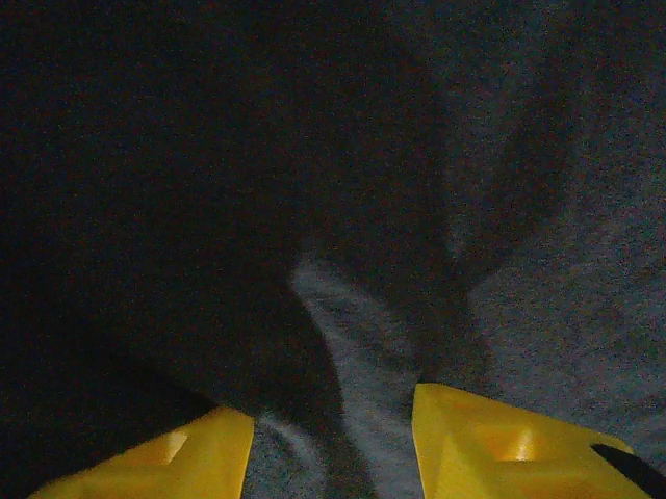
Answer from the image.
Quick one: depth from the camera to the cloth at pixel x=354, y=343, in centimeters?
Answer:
About 9.0 cm from the camera.
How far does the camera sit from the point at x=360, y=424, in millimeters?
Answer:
About 105 mm.
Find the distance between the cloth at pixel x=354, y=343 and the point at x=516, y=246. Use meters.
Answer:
Close to 0.041 m.
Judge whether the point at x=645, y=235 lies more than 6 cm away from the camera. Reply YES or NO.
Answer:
YES
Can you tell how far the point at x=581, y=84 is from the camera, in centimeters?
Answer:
The depth is 7.1 cm.
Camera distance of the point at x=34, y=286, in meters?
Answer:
Approximately 0.065 m.
